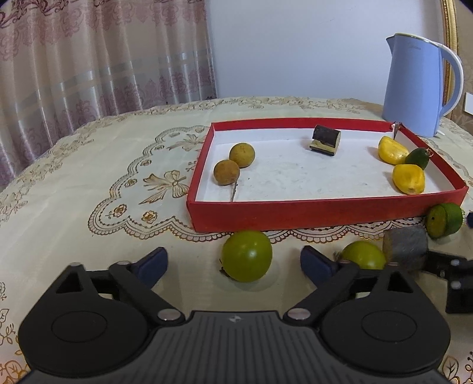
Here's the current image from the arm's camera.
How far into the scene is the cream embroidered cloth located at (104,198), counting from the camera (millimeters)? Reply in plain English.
The distance between the lens and the cream embroidered cloth located at (104,198) is 241 millimeters.
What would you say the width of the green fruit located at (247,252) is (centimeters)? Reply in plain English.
The physical width of the green fruit located at (247,252) comes out to 3.3 centimeters.
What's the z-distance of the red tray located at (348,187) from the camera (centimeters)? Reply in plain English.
The range from the camera to the red tray located at (348,187) is 21.9 centimeters.
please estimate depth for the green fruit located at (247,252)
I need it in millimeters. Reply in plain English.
The green fruit located at (247,252) has a depth from the camera of 135 millimeters.
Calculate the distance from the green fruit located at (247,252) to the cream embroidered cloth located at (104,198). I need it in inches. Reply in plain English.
Straight-line distance, the green fruit located at (247,252) to the cream embroidered cloth located at (104,198): 8.0 inches.
